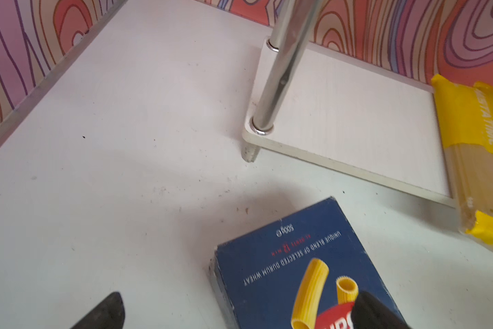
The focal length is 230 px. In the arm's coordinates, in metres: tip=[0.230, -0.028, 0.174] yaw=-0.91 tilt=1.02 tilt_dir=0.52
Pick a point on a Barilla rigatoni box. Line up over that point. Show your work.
Barilla rigatoni box: at (290, 275)
Spot straight below the gripper: (198, 317)
Offset right in the image: about 0.072 m
Offset up in the image: about 0.028 m
Image right, in the arm's axes = (cos(yaw), sin(yaw)) = (cos(-0.91), sin(-0.91)) = (0.614, -0.790)
Image up, in the arm's axes = (-sin(yaw), cos(yaw)) = (0.790, 0.614)
Move = offset right * image right + offset up * image up = 0.072 * (0.614, -0.790) + 0.028 * (0.790, 0.614) = (0.066, -0.040) m
Goal = tip + move = (0.230, -0.028) + (0.066, -0.040) = (0.296, -0.068) m
Length of the move = sqrt(0.066^2 + (-0.040)^2) = 0.077 m
Lined up before the move (within 0.02 m)? 0.077 >= 0.02, so no
